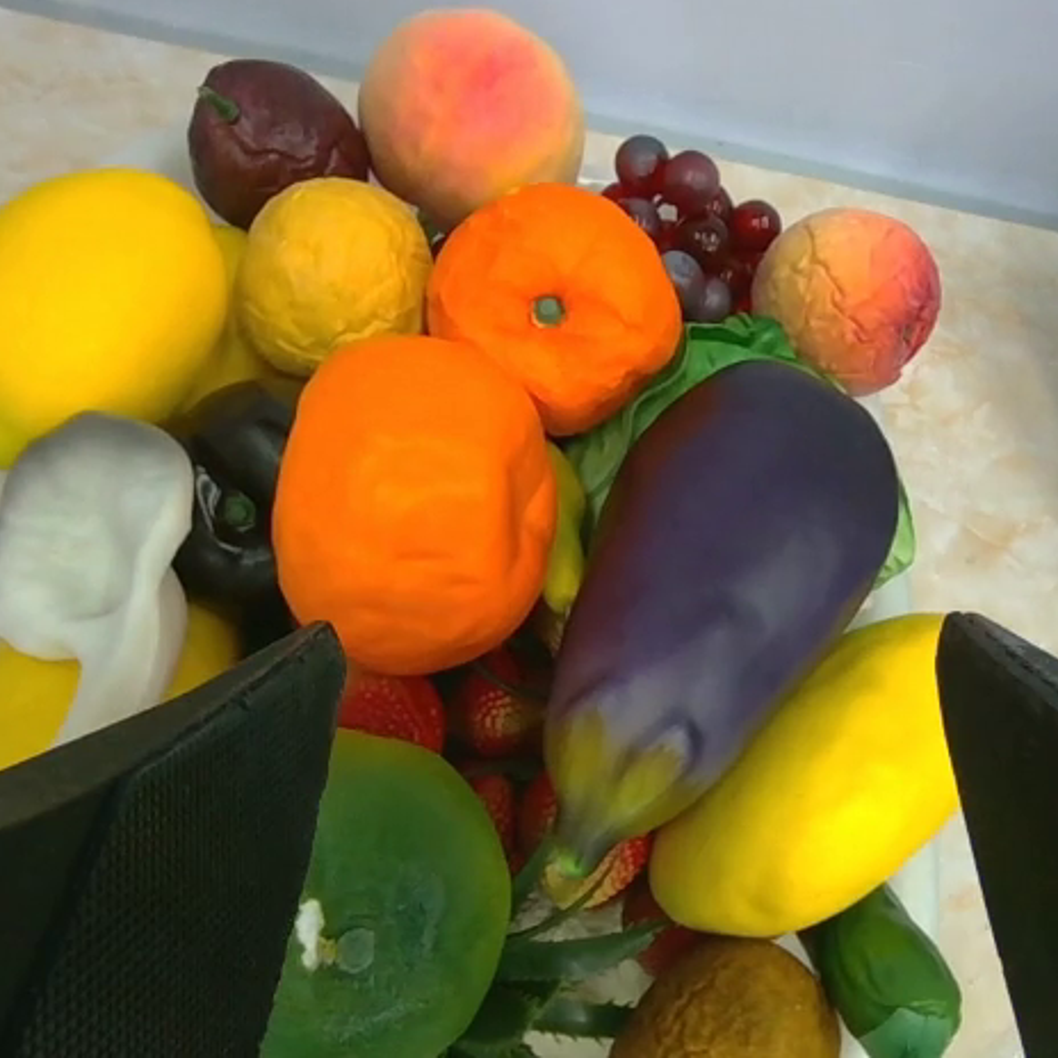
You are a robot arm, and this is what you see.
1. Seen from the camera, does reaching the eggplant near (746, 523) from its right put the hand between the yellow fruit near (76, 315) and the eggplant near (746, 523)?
no
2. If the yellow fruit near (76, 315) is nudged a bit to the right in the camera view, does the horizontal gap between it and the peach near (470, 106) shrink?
yes
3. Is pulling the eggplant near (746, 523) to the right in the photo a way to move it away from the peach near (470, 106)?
yes
